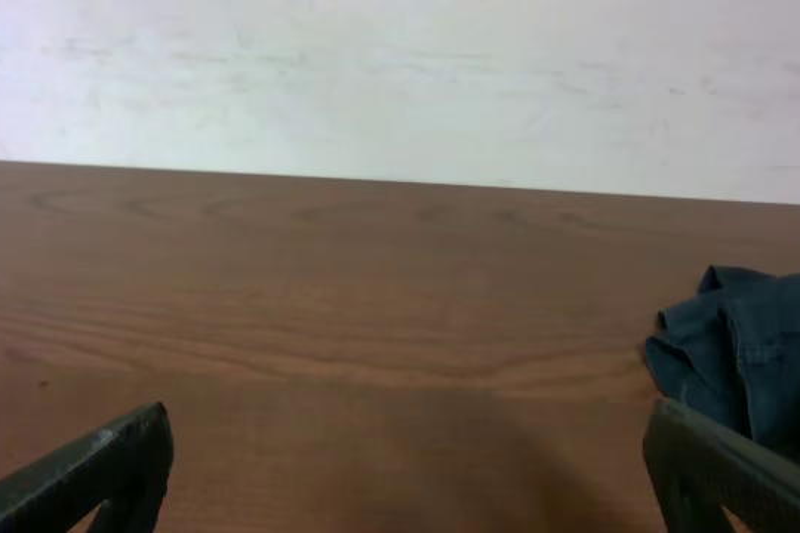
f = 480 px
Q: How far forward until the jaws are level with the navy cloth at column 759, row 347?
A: around 172 mm
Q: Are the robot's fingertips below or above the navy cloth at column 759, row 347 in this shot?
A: below
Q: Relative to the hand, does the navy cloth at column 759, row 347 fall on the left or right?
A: right
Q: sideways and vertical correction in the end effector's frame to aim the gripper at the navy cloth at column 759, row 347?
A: right: 215 mm, down: 95 mm
